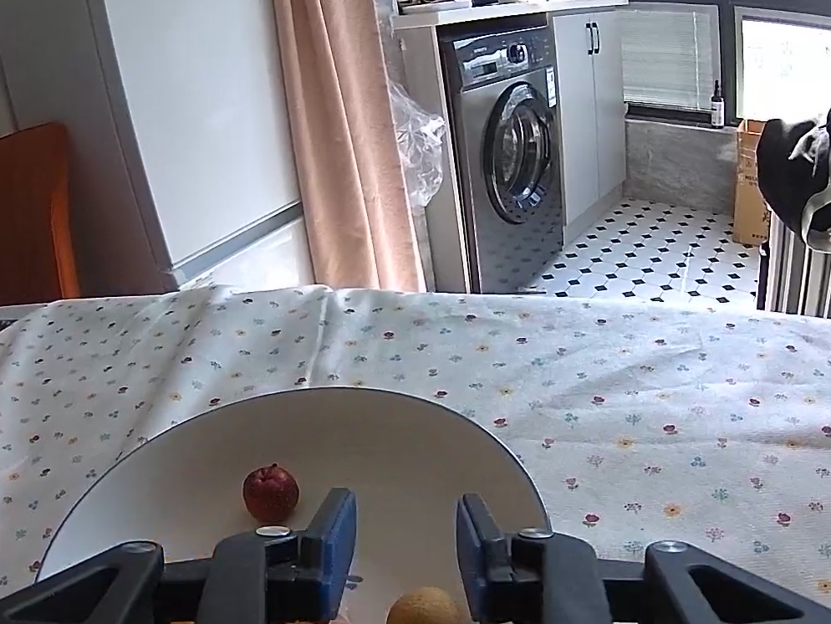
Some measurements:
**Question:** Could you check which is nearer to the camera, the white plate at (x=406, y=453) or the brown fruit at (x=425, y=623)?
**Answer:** brown fruit

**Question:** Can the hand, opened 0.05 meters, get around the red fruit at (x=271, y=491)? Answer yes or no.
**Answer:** Yes.

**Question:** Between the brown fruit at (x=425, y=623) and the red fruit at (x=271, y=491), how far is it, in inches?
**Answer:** 4.1

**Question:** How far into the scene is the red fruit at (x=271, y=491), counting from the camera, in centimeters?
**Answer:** 27.6

